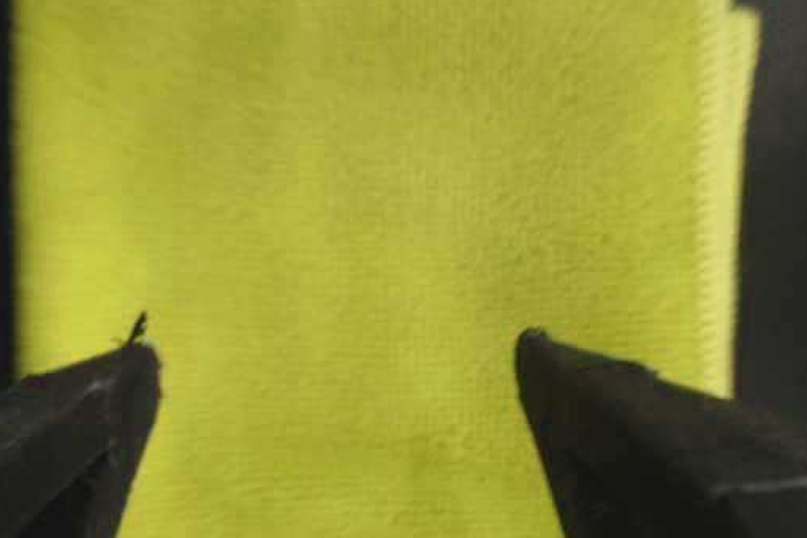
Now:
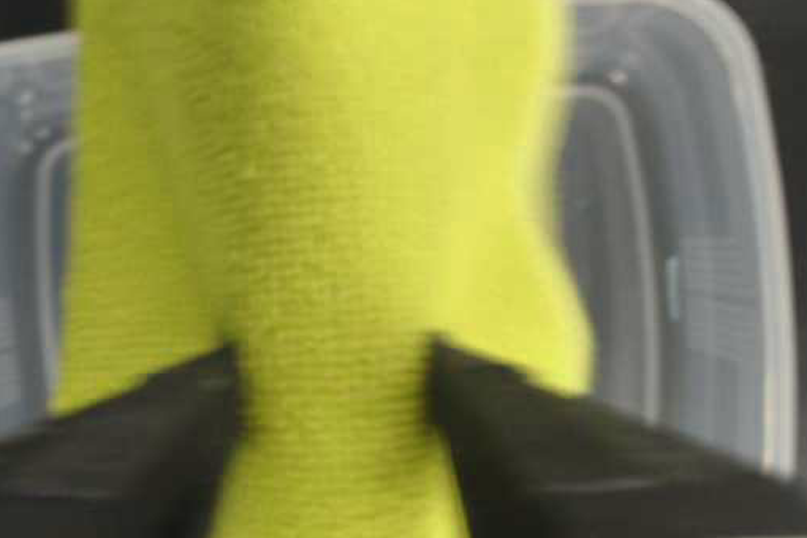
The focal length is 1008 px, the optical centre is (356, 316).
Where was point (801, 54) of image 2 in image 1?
out of view
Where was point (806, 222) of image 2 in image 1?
out of view
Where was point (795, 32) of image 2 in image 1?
out of view
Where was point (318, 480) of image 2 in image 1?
out of view
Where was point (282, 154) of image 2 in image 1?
out of view
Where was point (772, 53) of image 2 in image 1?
out of view
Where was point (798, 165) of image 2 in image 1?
out of view
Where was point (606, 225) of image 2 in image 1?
out of view
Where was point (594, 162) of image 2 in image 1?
out of view
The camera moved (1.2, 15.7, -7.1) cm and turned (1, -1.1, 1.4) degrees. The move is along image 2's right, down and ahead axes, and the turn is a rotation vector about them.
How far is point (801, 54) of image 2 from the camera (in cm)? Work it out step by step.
In image 1: out of view, so can't triangulate
Depth by eye: about 30.3 cm
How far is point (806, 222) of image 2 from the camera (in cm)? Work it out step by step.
In image 1: out of view, so can't triangulate
Depth by eye: about 30.5 cm
